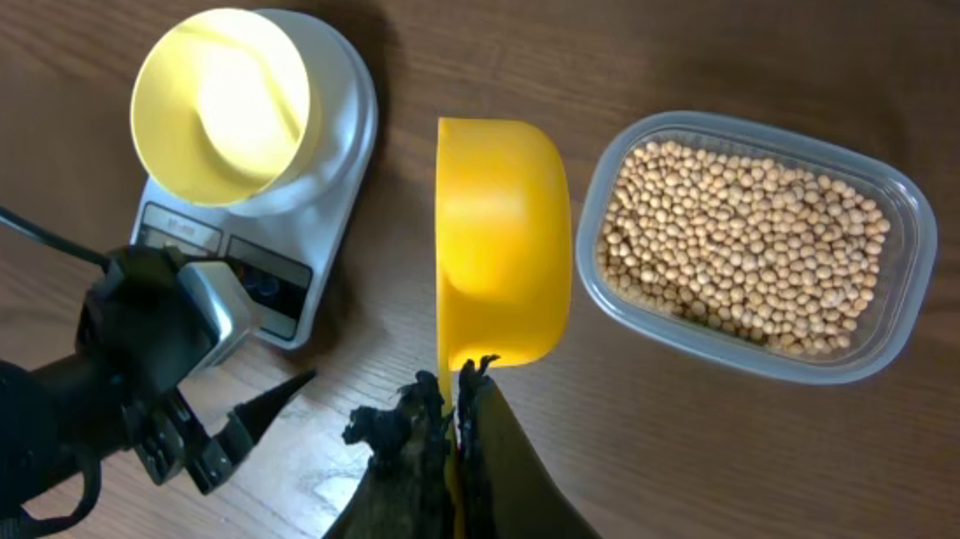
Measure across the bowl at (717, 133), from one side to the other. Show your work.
Actual size ≈ 12.2 cm
Edges: (720, 363), (789, 132)
Size in the image = √((789 - 720)² + (363 - 132)²) = 241 px
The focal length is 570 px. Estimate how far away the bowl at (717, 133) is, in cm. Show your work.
Distance = focal length · actual size / size in the image = 570 · 12.2 / 241 = 28.9 cm
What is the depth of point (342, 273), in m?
0.402
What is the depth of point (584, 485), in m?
0.362
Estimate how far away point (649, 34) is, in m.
0.369
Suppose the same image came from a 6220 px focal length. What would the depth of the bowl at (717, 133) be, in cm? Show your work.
Distance = focal length · actual size / size in the image = 6220 · 12.2 / 241 = 314.9 cm
